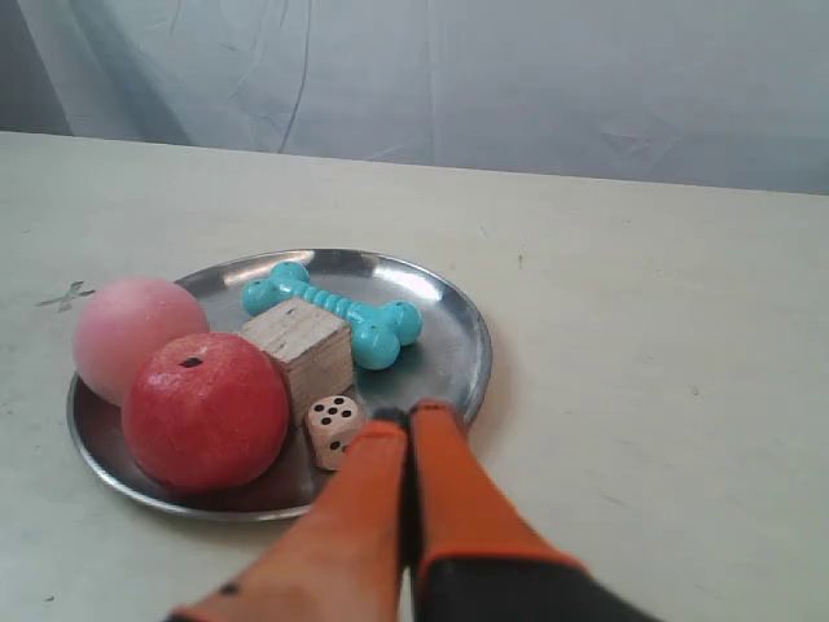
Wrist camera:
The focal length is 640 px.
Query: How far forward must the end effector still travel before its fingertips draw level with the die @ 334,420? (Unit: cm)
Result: The forward offset of the die @ 334,420 from the gripper's fingertips along the approach axis is 19.1 cm.
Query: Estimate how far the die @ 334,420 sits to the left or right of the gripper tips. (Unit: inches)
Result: Lining my fingers up with the die @ 334,420 takes a sideways move of 1.5 in to the left.
